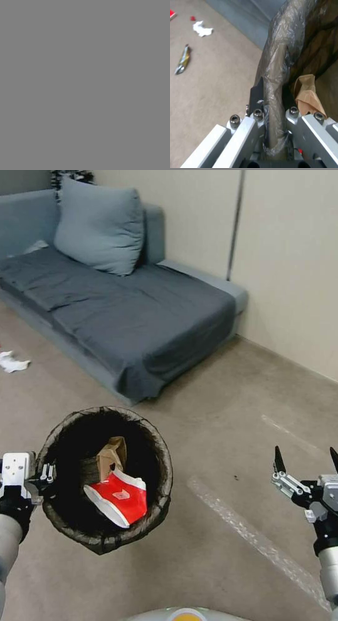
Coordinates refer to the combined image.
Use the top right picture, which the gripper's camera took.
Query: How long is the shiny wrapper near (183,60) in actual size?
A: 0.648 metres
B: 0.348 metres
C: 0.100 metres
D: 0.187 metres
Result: D
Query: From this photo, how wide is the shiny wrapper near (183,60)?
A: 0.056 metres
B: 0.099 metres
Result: A
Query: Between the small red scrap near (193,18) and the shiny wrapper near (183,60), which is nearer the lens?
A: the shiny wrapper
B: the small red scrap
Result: A
